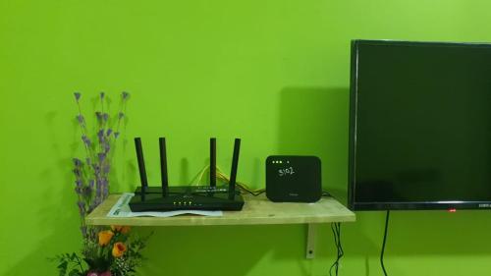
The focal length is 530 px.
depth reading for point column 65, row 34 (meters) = 1.4
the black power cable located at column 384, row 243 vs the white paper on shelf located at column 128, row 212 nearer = white paper on shelf
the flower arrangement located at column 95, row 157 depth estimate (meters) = 1.4
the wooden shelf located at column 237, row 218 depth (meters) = 1.2
